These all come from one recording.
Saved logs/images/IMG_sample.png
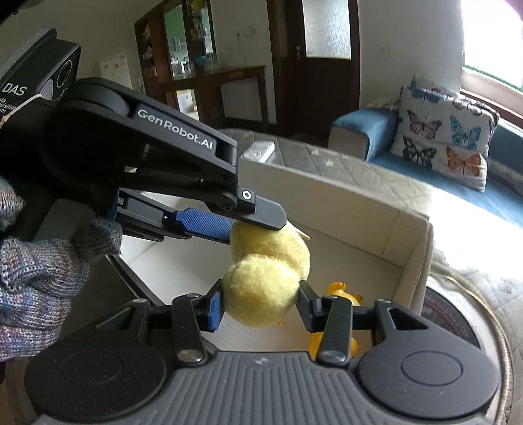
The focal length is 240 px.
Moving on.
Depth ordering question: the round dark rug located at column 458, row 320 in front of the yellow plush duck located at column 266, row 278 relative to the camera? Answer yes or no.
No

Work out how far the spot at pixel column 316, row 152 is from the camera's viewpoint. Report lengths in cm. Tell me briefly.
Maybe 46.8 centimeters.

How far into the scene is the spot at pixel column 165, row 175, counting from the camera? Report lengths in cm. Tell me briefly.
Looks like 10.0 centimeters.

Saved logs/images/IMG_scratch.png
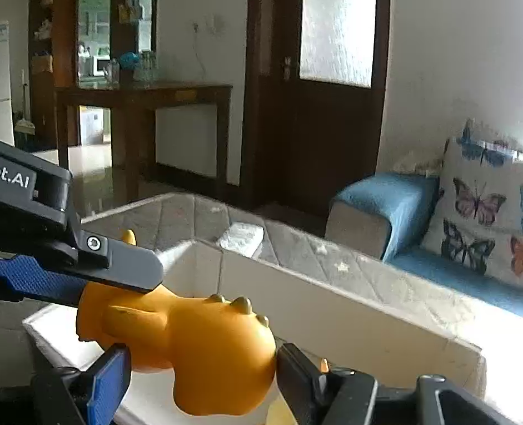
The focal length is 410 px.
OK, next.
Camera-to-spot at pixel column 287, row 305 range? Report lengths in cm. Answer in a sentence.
It's roughly 35.4 centimeters from the lens.

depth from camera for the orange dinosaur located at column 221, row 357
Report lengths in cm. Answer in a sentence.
The orange dinosaur located at column 221, row 357 sits about 12.1 centimeters away.

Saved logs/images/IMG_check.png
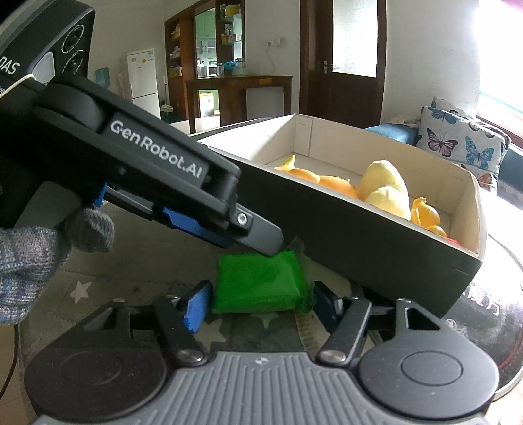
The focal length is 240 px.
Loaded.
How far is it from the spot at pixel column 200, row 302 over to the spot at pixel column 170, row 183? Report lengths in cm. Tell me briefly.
Around 6.0 centimeters.

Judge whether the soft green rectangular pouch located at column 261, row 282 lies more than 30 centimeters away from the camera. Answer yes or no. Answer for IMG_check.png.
No

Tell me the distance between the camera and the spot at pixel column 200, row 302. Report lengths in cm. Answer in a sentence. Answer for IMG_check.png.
That's 10.8 centimeters.

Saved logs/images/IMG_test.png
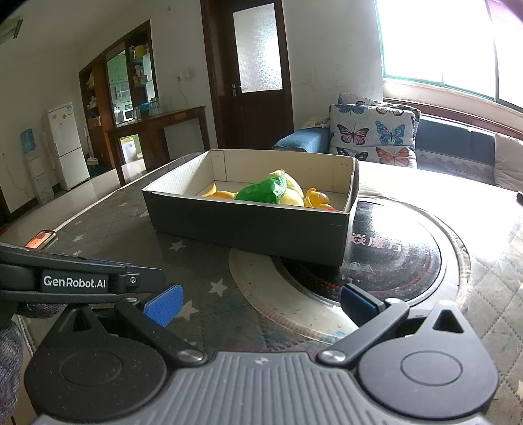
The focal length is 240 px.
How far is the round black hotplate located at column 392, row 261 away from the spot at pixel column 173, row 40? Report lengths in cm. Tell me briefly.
Looks like 301.8 centimeters.

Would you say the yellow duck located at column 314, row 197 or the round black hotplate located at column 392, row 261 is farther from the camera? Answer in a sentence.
That's the yellow duck.

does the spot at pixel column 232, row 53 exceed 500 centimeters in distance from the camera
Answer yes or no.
No

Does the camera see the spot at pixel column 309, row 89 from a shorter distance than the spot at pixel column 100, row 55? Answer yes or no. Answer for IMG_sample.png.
Yes

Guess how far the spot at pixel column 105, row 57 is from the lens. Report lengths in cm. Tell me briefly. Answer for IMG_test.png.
About 254.8 centimeters from the camera.

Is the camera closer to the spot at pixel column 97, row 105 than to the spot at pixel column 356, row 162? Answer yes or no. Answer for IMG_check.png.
Yes

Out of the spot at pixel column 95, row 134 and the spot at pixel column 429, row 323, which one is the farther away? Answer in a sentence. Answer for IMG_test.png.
That would be the spot at pixel column 95, row 134.

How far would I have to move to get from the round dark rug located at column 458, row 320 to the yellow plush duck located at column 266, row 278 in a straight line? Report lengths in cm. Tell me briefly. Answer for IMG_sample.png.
Straight line: 21.7 centimeters.

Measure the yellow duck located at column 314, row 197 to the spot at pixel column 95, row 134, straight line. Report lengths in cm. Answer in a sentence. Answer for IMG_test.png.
They're about 457.9 centimeters apart.

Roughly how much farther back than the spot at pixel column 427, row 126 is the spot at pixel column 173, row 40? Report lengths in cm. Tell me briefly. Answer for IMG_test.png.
Approximately 65.4 centimeters.

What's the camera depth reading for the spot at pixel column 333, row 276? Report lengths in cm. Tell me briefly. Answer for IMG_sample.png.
23.0 centimeters or so.

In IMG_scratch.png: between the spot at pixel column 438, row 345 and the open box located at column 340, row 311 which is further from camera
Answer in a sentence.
The open box located at column 340, row 311 is deeper.

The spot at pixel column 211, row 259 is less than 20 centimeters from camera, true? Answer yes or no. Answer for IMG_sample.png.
No

